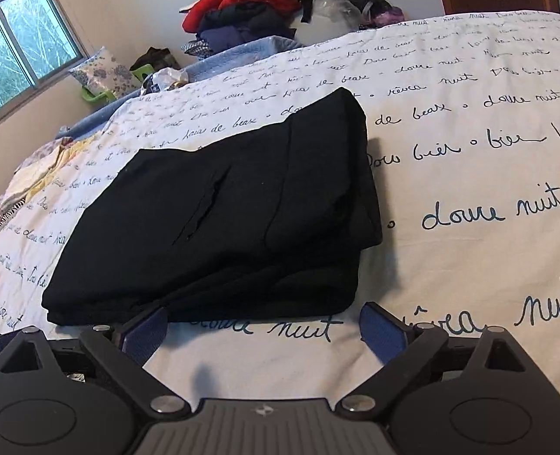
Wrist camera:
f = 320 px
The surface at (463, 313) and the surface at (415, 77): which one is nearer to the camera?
the surface at (463, 313)
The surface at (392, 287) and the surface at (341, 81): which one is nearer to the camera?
the surface at (392, 287)
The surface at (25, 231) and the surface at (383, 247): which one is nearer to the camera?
the surface at (383, 247)
